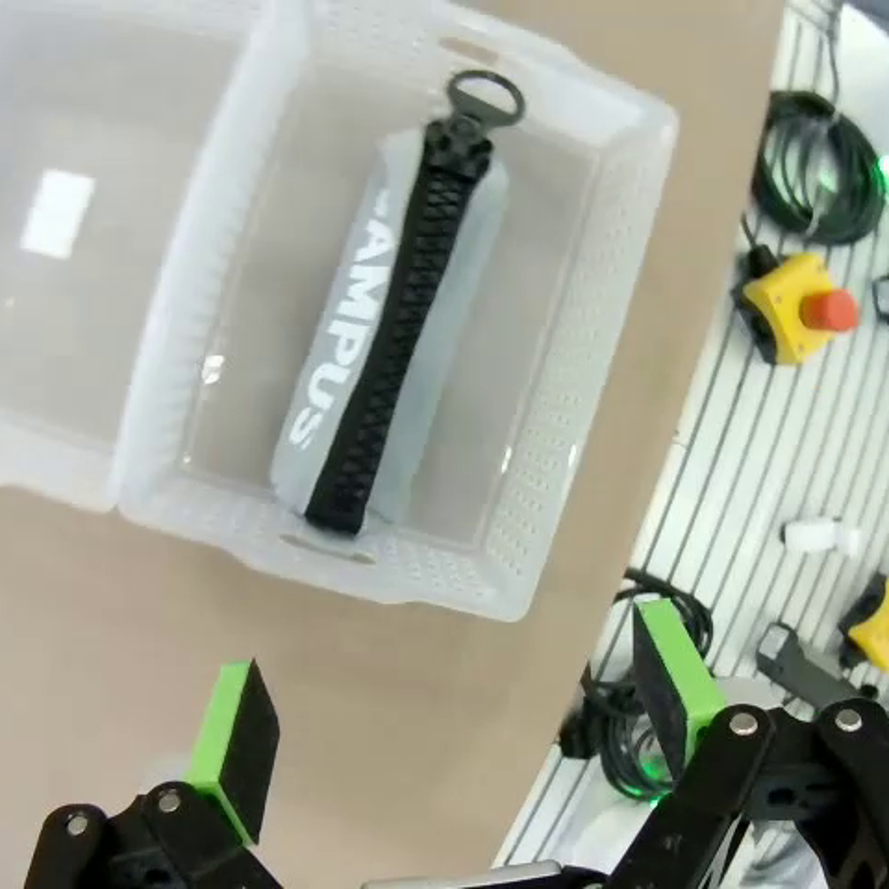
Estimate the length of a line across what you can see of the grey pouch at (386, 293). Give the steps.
Actual size ~ 7.5 cm
Endpoints: (336, 277), (466, 319)
Size in pixels = sqrt((466 - 336)**2 + (319 - 277)**2) = 137 px
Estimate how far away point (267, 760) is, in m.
0.13
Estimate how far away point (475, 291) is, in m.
0.38
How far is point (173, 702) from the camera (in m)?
0.39
